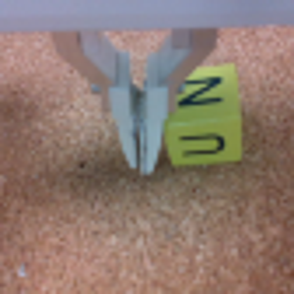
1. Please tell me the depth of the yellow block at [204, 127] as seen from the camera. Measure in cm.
16
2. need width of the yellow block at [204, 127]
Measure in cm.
3
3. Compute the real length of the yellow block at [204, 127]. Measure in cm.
5
